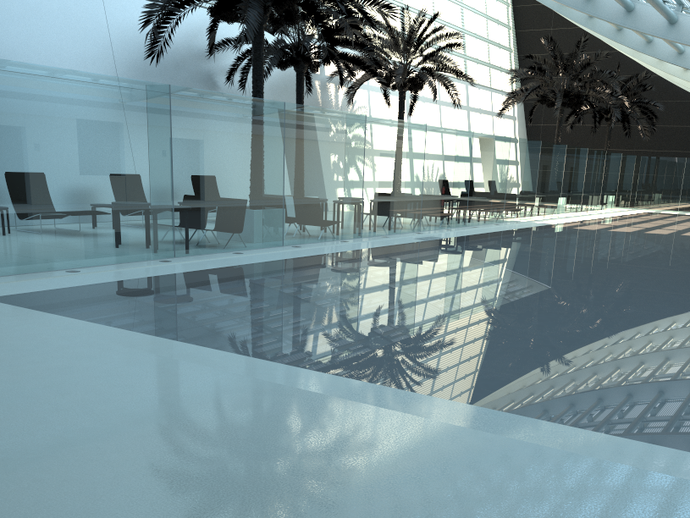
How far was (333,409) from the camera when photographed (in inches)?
192

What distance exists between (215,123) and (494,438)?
377 inches

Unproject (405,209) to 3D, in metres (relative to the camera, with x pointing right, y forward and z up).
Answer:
(1.51, 18.59, 1.19)

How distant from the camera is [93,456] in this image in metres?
3.93

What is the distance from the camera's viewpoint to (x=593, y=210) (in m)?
32.8

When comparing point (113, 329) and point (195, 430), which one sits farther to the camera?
point (113, 329)

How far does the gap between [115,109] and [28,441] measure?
781 cm

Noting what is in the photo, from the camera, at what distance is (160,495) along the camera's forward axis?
11.4ft

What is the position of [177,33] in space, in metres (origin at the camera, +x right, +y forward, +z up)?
(-4.53, 21.40, 6.01)

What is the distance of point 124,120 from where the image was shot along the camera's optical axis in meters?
11.3

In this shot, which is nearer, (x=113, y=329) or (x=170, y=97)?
(x=113, y=329)

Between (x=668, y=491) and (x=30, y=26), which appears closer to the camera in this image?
(x=668, y=491)

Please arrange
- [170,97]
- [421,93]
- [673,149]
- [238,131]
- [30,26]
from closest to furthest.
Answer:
[170,97] < [238,131] < [30,26] < [421,93] < [673,149]

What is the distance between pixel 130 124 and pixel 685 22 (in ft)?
37.9

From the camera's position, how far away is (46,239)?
10287 mm

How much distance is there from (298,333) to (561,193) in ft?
76.6

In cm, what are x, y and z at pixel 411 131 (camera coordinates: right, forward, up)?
(160, 1841, 300)

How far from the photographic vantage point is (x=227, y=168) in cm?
1315

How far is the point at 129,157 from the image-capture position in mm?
11398

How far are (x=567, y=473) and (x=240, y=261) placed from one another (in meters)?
9.15

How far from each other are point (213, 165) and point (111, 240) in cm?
246

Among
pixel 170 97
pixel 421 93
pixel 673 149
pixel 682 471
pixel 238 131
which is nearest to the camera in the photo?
pixel 682 471

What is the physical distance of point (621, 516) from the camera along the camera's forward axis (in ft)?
11.1
